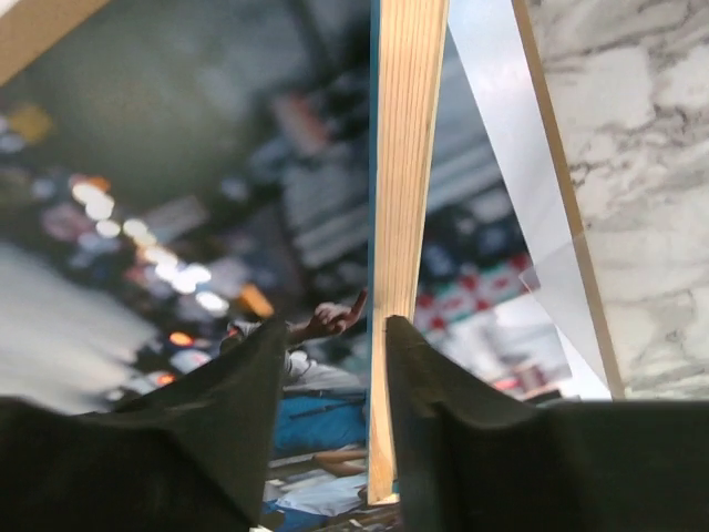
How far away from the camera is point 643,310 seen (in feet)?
0.698

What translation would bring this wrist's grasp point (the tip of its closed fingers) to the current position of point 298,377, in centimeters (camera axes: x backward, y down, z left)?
(-7.4, 3.6, 2.4)

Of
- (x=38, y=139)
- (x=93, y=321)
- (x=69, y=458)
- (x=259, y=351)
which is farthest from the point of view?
(x=93, y=321)

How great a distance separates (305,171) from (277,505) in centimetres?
28.7

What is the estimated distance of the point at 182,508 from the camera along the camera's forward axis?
62 mm

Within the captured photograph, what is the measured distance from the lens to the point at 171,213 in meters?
0.152

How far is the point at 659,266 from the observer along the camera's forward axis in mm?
193

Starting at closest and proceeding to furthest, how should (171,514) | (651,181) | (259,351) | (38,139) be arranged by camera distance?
(171,514), (259,351), (38,139), (651,181)

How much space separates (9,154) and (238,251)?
7.7 centimetres

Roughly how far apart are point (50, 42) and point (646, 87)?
0.177m

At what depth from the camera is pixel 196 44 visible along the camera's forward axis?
0.386 feet

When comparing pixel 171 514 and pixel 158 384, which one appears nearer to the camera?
pixel 171 514

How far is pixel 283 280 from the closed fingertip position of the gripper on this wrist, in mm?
40

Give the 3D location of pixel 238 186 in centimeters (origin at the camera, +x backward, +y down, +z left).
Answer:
(-14.7, -2.9, 4.0)

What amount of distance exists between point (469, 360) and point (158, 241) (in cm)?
15.6

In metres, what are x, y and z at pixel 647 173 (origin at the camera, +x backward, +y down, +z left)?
(-0.160, -0.036, -0.108)

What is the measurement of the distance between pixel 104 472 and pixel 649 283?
0.739 feet

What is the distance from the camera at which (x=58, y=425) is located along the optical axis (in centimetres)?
3.8

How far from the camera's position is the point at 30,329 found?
0.616 ft

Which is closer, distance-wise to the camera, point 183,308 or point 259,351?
point 259,351

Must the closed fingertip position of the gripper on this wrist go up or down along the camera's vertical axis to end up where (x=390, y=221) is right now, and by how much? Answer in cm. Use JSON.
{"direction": "up", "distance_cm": 3.5}

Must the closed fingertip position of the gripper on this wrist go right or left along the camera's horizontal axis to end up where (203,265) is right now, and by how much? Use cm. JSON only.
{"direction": "left", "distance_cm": 5.4}

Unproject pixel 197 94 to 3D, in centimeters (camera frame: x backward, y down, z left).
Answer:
(-12.6, -5.2, 4.7)

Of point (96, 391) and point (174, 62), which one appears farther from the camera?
point (96, 391)

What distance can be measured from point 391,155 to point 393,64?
0.025 metres

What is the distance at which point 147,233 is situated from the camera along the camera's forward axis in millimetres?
158

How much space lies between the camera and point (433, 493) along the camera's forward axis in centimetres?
6.3
